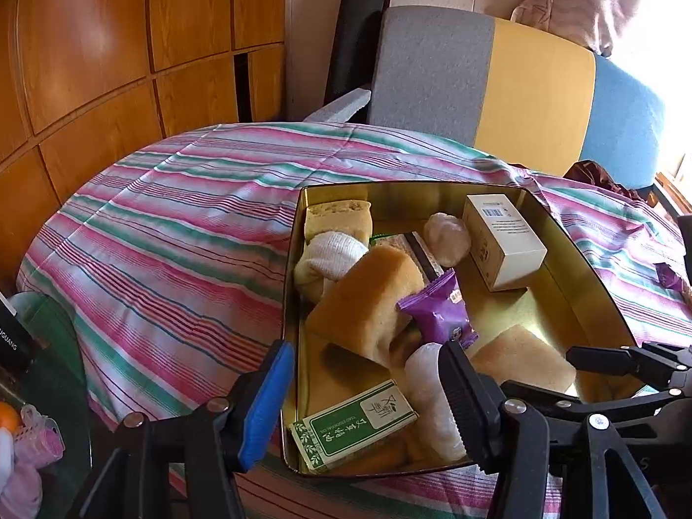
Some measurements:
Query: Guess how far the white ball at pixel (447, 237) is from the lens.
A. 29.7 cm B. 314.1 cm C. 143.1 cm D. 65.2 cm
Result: A. 29.7 cm
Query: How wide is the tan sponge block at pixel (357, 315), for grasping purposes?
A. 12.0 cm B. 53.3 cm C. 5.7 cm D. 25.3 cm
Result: C. 5.7 cm
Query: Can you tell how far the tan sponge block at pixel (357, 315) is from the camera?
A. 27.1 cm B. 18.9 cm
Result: B. 18.9 cm
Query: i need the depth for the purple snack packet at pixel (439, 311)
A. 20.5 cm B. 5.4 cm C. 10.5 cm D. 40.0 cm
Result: A. 20.5 cm
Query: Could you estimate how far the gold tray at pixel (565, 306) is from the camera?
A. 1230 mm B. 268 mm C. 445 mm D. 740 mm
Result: B. 268 mm
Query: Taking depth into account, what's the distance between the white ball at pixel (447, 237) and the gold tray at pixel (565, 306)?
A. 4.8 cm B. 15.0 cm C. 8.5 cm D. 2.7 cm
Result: B. 15.0 cm
